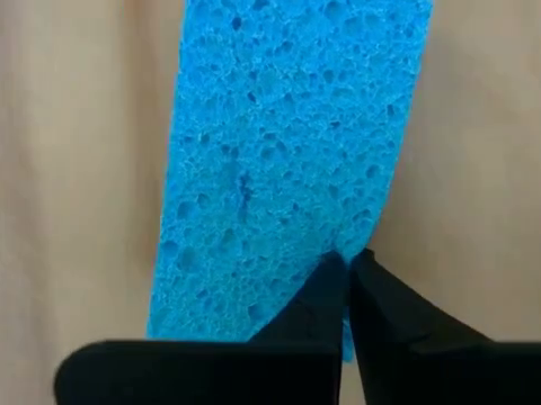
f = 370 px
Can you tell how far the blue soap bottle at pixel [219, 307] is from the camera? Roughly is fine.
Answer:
can't see any blue soap bottle
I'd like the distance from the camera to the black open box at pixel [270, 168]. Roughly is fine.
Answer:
no black open box in view
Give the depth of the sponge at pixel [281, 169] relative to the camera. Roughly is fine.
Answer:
0.10 metres
